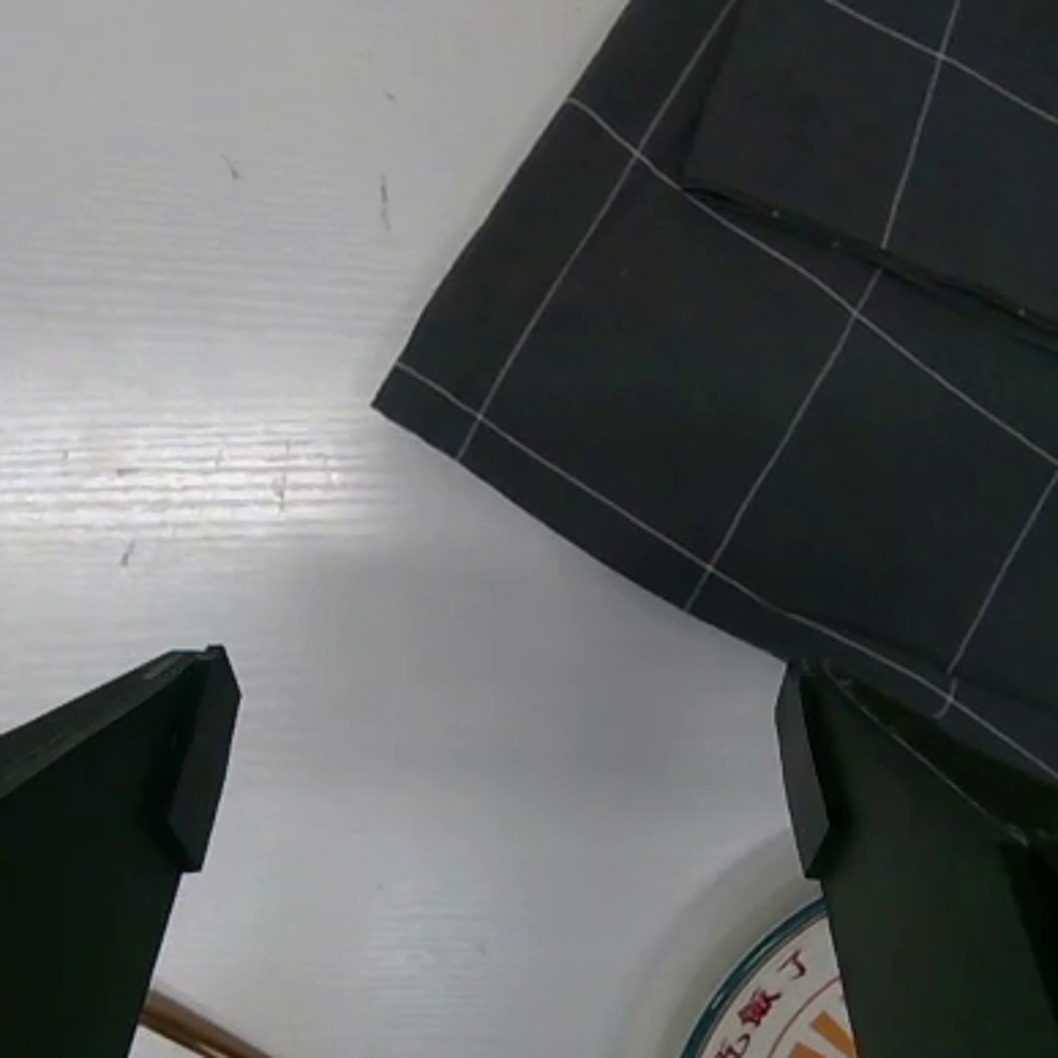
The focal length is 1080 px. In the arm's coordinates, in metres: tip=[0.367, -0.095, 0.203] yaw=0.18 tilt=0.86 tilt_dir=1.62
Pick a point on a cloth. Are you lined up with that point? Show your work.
Cloth: at (933, 306)
Spot straight below the gripper: (438, 597)
Offset right in the picture ~ 0.157 m
Offset up in the picture ~ 0.094 m
Picture right, in the arm's axes = (cos(yaw), sin(yaw)) = (cos(0.18), sin(0.18)) = (0.984, 0.179)
Picture up, in the arm's axes = (-sin(yaw), cos(yaw)) = (-0.179, 0.984)
Move = offset right * picture right + offset up * picture up = 0.157 * (0.984, 0.179) + 0.094 * (-0.179, 0.984) = (0.138, 0.121) m
Goal = tip + move = (0.367, -0.095) + (0.138, 0.121) = (0.505, 0.026) m
Length of the move = sqrt(0.138**2 + 0.121**2) = 0.184 m
Lined up (within 0.02 m)? 0.184 >= 0.02, so no
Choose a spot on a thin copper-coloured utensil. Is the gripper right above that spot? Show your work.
Thin copper-coloured utensil: at (205, 1037)
Spot straight below the gripper: (438, 597)
Offset right in the picture ~ -0.073 m
Offset up in the picture ~ -0.139 m
Picture right, in the arm's axes = (cos(yaw), sin(yaw)) = (cos(0.18), sin(0.18)) = (0.984, 0.179)
Picture up, in the arm's axes = (-sin(yaw), cos(yaw)) = (-0.179, 0.984)
Move = offset right * picture right + offset up * picture up = -0.073 * (0.984, 0.179) + (-0.139) * (-0.179, 0.984) = (-0.047, -0.150) m
Goal = tip + move = (0.367, -0.095) + (-0.047, -0.150) = (0.320, -0.245) m
Length of the move = sqrt((-0.047)**2 + (-0.150)**2) = 0.157 m
Lined up (within 0.02 m)? 0.157 >= 0.02, so no
